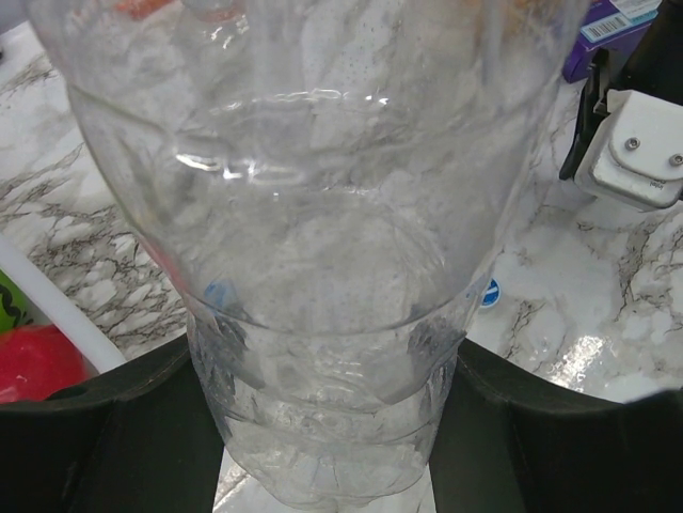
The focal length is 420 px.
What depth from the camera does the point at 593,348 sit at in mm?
309

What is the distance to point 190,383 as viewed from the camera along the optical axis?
0.323 feet

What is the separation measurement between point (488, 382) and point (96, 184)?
0.405m

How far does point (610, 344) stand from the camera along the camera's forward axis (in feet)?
1.016

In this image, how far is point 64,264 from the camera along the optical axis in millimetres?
352

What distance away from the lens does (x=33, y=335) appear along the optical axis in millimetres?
254

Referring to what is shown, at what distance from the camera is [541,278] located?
0.331 meters

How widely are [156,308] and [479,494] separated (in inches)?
12.30

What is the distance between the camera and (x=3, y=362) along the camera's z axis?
0.769 ft

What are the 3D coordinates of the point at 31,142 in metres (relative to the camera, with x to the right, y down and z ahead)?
(-0.304, -0.115, 0.402)

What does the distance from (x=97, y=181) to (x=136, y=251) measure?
87 millimetres

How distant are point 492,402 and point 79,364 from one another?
0.896ft

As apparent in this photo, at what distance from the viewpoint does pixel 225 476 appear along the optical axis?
0.287m

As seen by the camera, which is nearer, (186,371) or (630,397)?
(186,371)

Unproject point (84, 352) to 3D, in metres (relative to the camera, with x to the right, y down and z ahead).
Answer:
(-0.136, 0.047, 0.217)

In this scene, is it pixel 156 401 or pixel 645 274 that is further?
pixel 645 274

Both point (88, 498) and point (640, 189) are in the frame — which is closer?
point (88, 498)
